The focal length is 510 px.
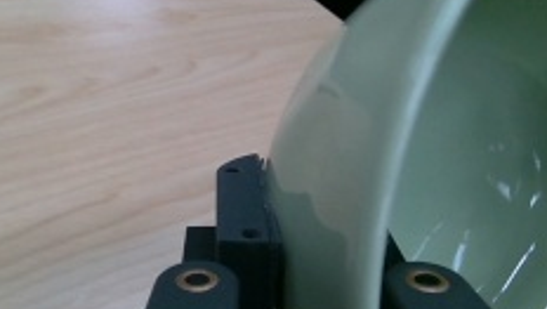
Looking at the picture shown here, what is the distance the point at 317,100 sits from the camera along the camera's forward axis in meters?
0.092

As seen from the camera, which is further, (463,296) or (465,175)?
(465,175)

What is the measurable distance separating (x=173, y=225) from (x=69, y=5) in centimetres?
22.1

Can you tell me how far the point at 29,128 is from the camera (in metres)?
0.276

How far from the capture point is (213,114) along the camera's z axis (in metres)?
0.346

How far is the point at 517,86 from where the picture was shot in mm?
164

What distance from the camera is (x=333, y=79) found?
90mm

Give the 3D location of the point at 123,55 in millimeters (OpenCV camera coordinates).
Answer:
(-107, -71, 361)

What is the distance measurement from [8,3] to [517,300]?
36.6 cm

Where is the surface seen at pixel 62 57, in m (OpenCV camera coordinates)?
(-0.141, -0.065, 0.335)

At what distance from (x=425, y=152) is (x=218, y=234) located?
0.316 feet

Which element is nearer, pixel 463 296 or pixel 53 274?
pixel 463 296

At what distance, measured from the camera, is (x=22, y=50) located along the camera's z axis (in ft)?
1.068

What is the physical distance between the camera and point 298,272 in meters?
0.084

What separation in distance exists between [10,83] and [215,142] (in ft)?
0.423

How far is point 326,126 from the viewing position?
0.085m

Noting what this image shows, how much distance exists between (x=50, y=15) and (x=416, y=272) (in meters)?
0.367

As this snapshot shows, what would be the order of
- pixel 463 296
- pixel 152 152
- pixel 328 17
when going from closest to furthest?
pixel 463 296 < pixel 152 152 < pixel 328 17

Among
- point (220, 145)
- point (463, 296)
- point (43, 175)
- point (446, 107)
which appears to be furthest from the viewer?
point (220, 145)

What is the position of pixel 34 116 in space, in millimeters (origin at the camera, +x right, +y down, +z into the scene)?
(-137, -22, 285)

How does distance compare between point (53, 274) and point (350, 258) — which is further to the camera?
point (53, 274)

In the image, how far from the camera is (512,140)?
169 millimetres

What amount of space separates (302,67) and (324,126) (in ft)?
1.182
